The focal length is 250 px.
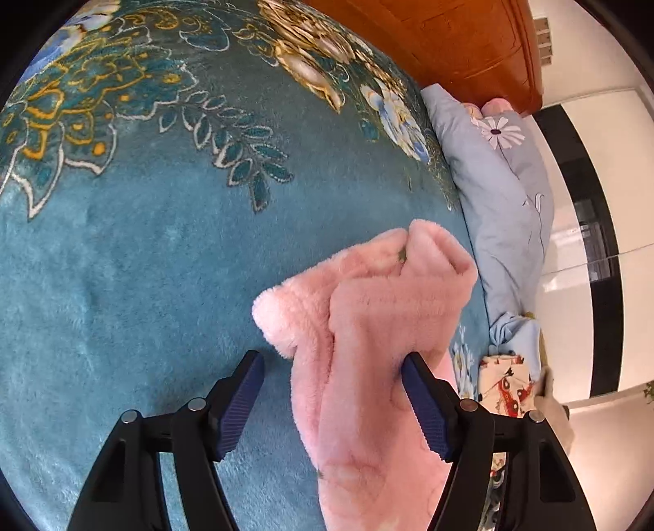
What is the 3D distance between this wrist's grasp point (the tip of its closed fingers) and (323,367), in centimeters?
2.0

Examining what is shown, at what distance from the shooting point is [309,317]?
11.1 cm

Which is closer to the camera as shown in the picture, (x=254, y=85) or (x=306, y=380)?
(x=306, y=380)

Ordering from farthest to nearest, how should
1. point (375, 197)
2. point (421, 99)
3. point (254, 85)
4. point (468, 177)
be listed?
point (421, 99), point (468, 177), point (375, 197), point (254, 85)

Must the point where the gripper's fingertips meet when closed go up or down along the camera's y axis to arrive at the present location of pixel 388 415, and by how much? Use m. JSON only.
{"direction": "down", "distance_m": 0.029}

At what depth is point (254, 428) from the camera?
107 millimetres

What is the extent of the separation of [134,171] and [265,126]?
10.3cm

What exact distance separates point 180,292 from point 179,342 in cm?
2.2

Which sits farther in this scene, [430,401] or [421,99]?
[421,99]

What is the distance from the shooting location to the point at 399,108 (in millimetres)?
384

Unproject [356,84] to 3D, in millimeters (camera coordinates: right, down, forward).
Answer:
(39, -308, 289)

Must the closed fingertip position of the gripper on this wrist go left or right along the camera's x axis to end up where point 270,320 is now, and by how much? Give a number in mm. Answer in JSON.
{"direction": "left", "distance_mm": 26}

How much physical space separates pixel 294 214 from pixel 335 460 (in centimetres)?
14.3

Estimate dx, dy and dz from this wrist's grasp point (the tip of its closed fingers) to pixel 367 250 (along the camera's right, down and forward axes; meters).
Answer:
(0.022, -0.056, 0.015)

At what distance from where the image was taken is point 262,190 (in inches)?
5.52

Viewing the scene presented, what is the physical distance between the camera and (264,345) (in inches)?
4.80

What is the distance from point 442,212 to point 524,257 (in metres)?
0.299

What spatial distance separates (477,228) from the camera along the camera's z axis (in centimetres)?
46.2

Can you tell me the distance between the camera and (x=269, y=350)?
0.403 ft

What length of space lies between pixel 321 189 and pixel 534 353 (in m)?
0.521

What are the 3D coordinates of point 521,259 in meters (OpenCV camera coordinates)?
(0.454, -0.065, 0.470)

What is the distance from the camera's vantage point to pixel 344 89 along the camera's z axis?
0.260m

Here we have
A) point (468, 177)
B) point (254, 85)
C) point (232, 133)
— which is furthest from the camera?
point (468, 177)

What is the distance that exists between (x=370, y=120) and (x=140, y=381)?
36.3 centimetres

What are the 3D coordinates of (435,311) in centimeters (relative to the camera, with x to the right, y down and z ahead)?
(5.3, 1.2, 12.1)

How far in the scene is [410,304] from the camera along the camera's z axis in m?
0.118

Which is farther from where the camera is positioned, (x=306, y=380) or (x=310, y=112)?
(x=310, y=112)
